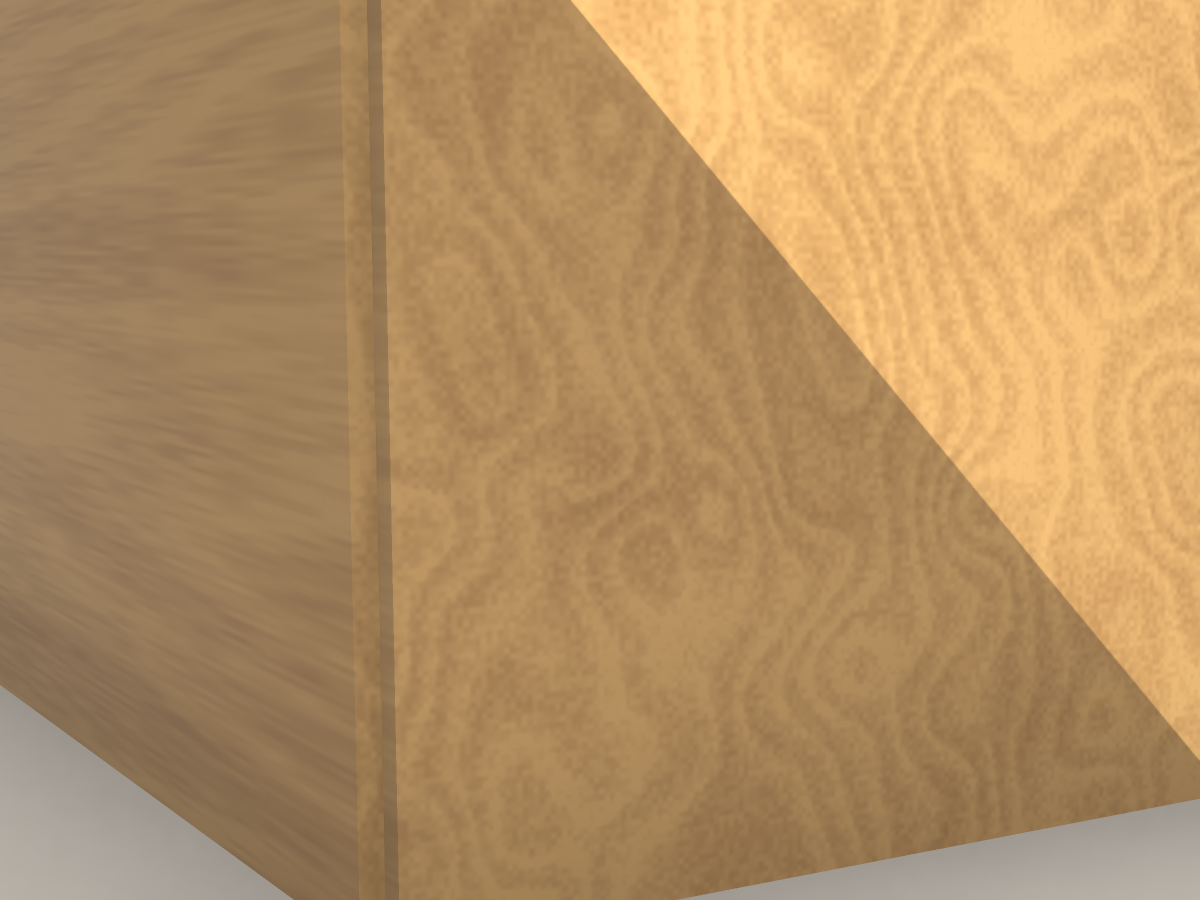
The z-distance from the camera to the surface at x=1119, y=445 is 31.0 cm.
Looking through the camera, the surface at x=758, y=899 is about 27.8 cm away.
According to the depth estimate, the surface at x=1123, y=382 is 31.0 cm from the camera.
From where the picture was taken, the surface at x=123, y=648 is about 34.1 cm away.
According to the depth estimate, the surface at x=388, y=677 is 25.7 cm from the camera.
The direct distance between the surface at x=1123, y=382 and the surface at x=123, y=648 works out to 16.3 cm.
